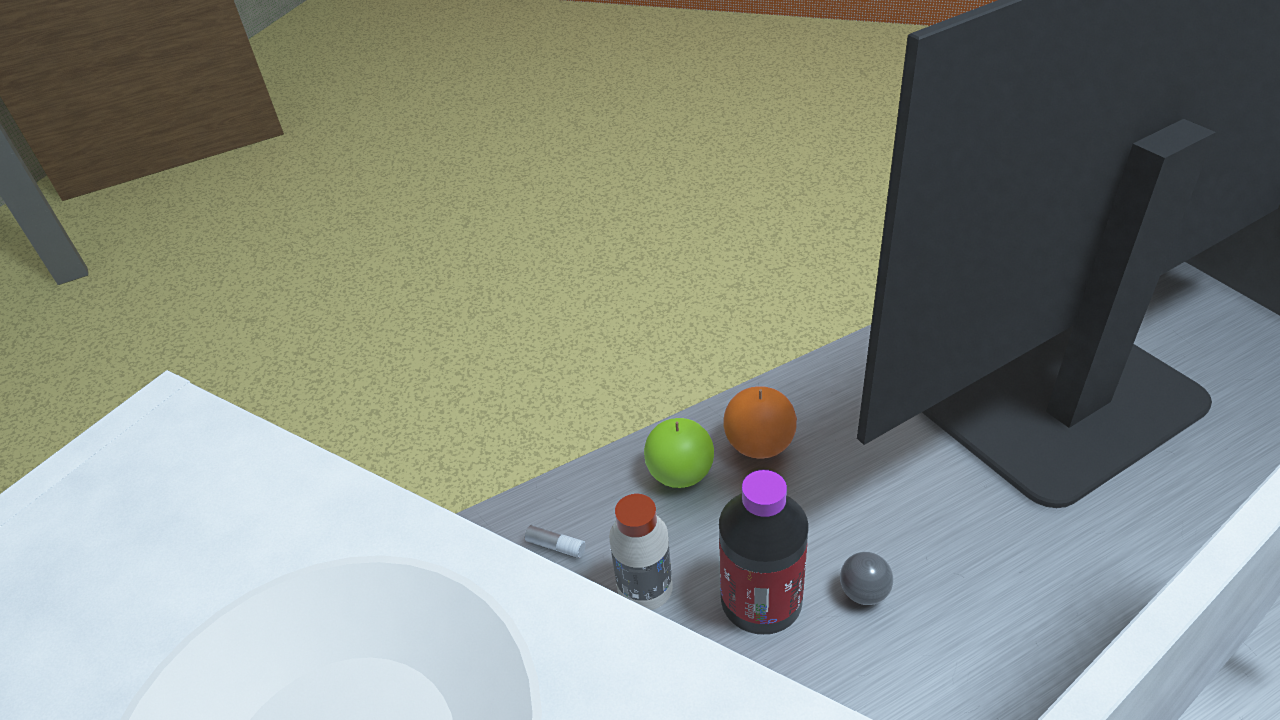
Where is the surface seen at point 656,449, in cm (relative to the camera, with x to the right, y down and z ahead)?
(1.4, 7.6, 77.5)

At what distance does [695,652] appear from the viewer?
32.7 centimetres

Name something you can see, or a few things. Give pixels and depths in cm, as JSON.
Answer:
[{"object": "monitor", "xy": [1062, 223], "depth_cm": 65.4}, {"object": "battery", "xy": [555, 541], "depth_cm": 75.6}]

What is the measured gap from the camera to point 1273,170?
79.9cm

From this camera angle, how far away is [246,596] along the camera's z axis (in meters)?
0.332

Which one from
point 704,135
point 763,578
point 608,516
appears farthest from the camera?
point 704,135

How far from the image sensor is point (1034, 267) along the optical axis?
0.668 m

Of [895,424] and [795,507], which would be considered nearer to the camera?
[795,507]

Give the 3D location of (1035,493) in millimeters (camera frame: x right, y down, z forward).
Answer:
(327, 110, 759)

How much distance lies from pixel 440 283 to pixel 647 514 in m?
2.057

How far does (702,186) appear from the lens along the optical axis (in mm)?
2877

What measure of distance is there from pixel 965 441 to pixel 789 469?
6.16 inches

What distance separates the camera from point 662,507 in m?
0.790

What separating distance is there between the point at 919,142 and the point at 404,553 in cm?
35.4

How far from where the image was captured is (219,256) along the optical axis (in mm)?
2794

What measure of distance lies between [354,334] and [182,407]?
6.906 ft

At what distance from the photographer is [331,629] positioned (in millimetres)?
334

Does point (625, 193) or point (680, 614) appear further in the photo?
point (625, 193)
